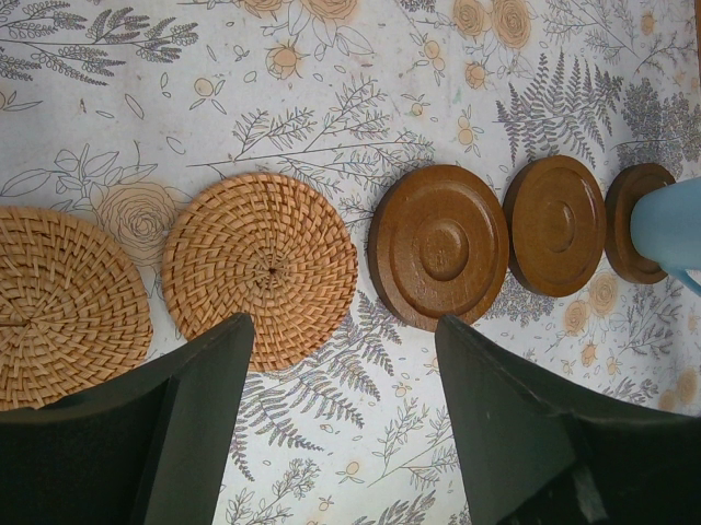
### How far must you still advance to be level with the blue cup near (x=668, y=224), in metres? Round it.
0.16 m

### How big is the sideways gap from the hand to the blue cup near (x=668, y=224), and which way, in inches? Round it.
right: 10 in

